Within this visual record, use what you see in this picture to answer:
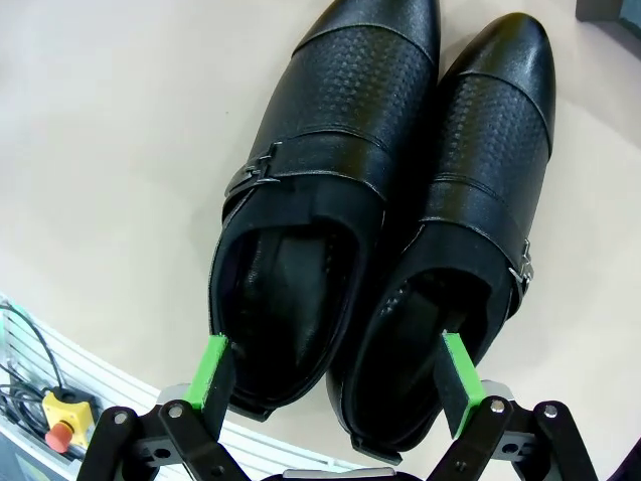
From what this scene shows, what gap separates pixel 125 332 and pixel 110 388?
11.07 inches

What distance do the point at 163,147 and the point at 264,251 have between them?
13.5 centimetres

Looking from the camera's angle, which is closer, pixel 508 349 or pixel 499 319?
pixel 499 319

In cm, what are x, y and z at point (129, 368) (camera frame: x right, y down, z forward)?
(-16.8, 11.1, 27.5)

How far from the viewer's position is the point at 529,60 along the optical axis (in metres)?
0.17

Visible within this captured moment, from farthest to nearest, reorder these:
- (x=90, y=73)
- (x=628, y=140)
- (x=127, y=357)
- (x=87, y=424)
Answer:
1. (x=87, y=424)
2. (x=127, y=357)
3. (x=90, y=73)
4. (x=628, y=140)

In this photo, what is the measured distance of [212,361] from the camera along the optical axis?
0.11 m

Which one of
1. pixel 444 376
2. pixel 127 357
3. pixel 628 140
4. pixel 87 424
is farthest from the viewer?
pixel 87 424

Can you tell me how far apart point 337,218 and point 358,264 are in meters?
0.02

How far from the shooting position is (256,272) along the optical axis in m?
0.16

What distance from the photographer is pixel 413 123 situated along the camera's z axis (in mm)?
164

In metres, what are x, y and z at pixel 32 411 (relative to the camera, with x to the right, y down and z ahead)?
(-0.558, 0.326, 0.487)

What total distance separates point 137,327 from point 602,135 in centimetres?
39.2

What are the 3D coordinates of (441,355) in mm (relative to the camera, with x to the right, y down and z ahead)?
(45, 43, 127)

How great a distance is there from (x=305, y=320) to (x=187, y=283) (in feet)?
0.43

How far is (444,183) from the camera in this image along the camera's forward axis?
0.15m

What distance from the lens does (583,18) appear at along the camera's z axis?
0.18m

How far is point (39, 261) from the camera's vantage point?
0.27m

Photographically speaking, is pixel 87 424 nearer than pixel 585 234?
No

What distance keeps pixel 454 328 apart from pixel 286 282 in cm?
7.8

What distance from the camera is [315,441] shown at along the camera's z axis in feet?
0.88

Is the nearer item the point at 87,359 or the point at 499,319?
the point at 499,319

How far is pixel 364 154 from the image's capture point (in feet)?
0.49
